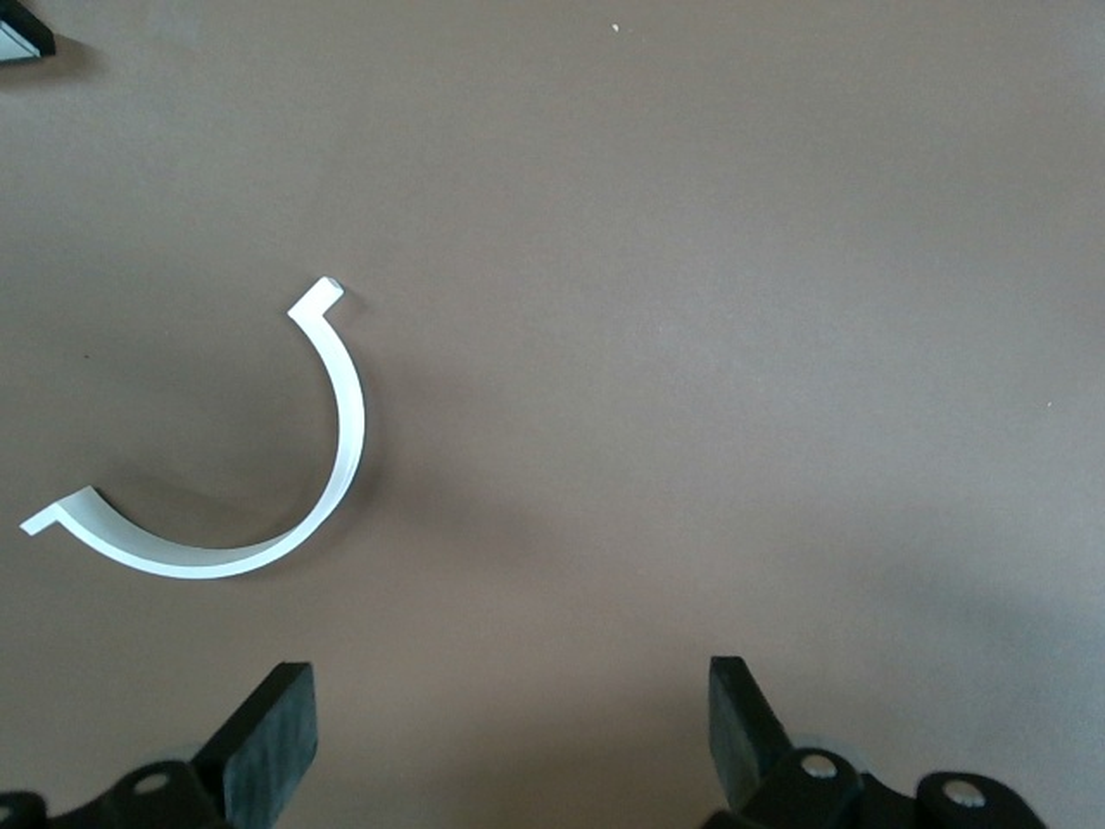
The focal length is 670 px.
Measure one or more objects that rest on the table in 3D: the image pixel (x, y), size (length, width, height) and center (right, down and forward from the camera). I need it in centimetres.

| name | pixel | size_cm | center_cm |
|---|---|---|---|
| white curved plastic bracket | [83, 513] | [19.0, 9.3, 2.4] | [-15.6, 2.6, 34.0] |

